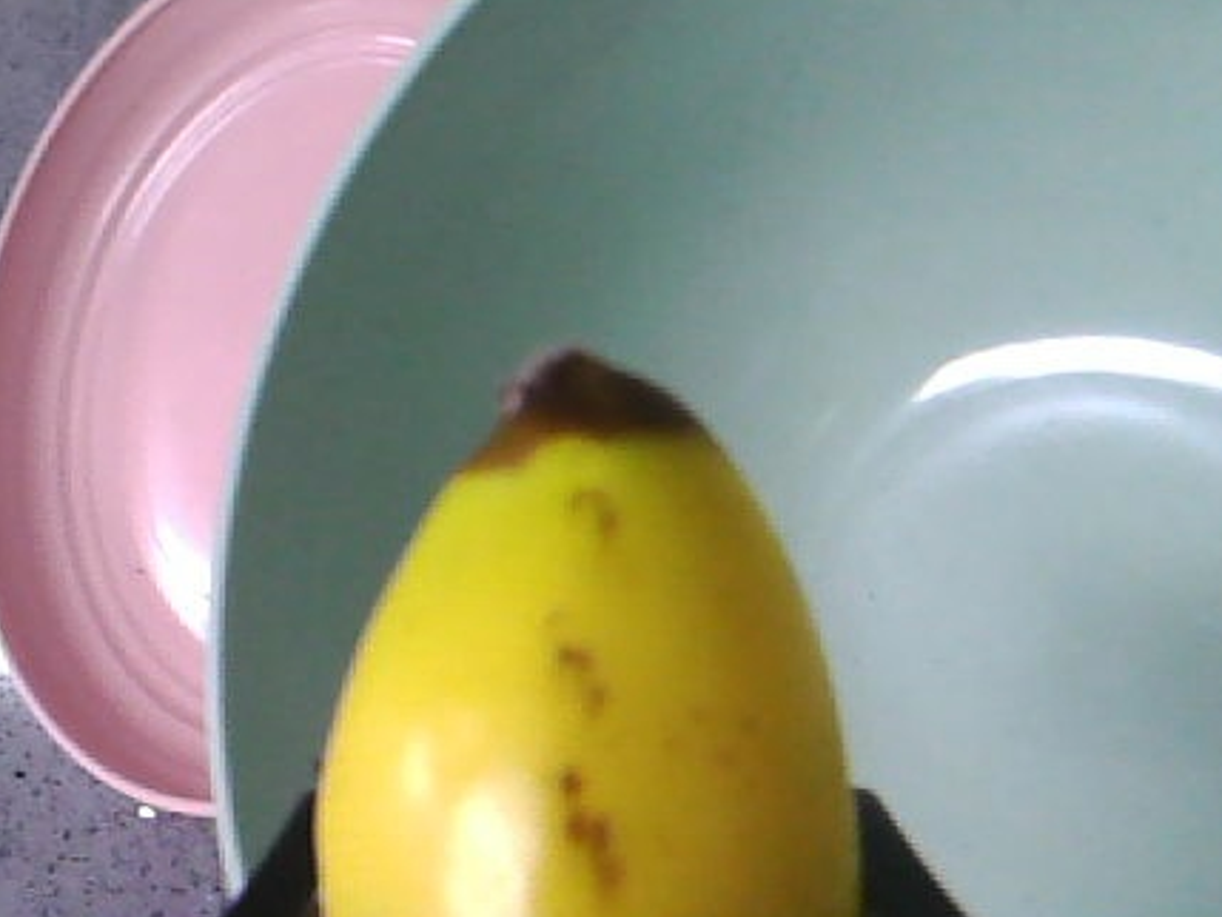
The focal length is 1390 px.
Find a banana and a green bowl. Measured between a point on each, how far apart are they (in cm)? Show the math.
Banana: at (588, 824), depth ≈ 7.9 cm
Green bowl: at (1012, 183), depth ≈ 21.2 cm
Gap in the image plane ≈ 9.6 cm
Depth gap = 21.2 - 7.9 = 13.3 cm
Total distance = √(gap in the image plane² + depth gap²) = √(9.6² + 13.3²) = 16.4 cm
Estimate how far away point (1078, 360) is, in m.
0.225
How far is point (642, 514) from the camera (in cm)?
8.8
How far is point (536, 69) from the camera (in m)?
0.196
